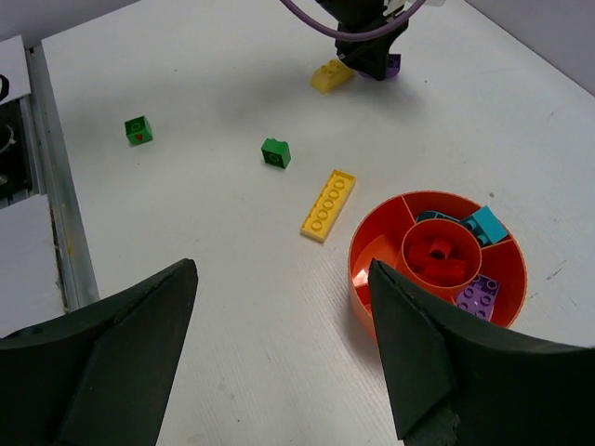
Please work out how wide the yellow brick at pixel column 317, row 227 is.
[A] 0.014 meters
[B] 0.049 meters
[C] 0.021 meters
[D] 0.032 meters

D

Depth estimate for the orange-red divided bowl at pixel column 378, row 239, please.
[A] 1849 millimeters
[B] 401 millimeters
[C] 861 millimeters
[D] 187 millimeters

B

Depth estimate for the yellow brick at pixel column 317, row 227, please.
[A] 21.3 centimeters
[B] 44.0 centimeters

B

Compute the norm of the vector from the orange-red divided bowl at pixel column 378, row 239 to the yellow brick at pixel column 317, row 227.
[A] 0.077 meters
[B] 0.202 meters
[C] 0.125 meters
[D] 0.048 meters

A

